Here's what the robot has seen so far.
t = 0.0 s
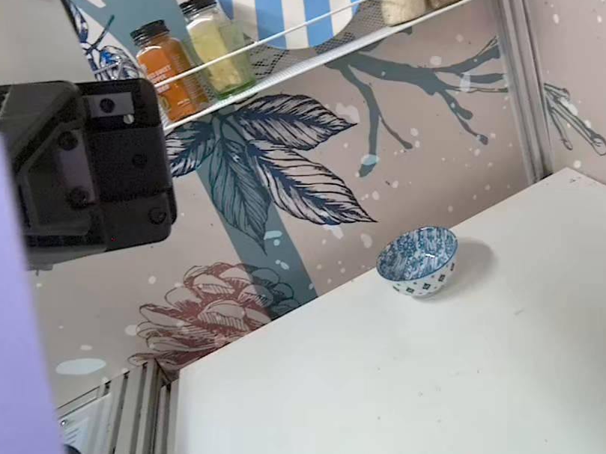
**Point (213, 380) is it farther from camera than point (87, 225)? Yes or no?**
Yes

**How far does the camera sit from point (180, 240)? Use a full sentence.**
Relative to the camera, point (180, 240) sits at a depth of 82.0 centimetres.

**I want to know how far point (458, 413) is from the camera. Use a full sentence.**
The camera sees point (458, 413) at a depth of 52.2 centimetres.

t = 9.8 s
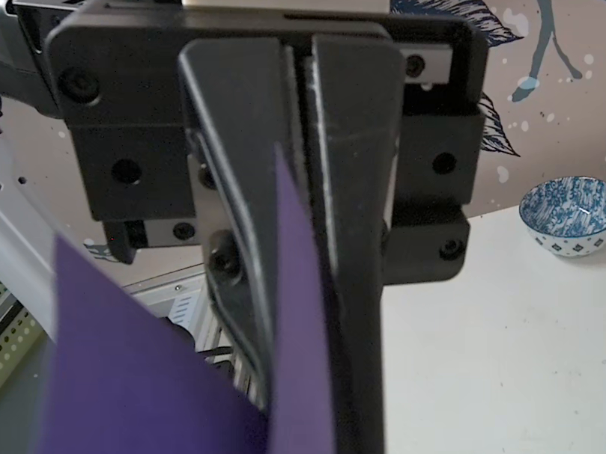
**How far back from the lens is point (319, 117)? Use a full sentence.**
The depth of point (319, 117) is 9.6 centimetres.

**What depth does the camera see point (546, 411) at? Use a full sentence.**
Point (546, 411) lies at roughly 43.4 centimetres from the camera.

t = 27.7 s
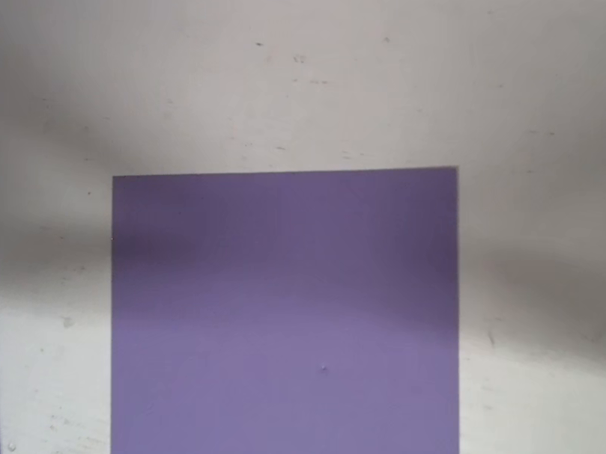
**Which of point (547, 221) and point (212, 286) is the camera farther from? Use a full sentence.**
Measured from the camera, the farther of point (547, 221) and point (212, 286) is point (212, 286).

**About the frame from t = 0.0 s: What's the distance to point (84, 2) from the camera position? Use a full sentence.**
Point (84, 2) lies at roughly 69.0 centimetres from the camera.

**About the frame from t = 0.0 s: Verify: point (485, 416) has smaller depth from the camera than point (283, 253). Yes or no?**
Yes

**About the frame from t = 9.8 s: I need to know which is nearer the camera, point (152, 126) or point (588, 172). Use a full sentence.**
Depth-wise, of point (152, 126) and point (588, 172), the nearer is point (152, 126).

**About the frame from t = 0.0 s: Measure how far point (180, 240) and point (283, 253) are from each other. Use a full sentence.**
In the real scene, point (180, 240) and point (283, 253) are separated by 16.0 centimetres, point to point.

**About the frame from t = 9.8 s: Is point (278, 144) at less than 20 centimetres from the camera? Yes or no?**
Yes

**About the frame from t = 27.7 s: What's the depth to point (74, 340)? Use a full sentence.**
Relative to the camera, point (74, 340) sits at a depth of 19.5 centimetres.

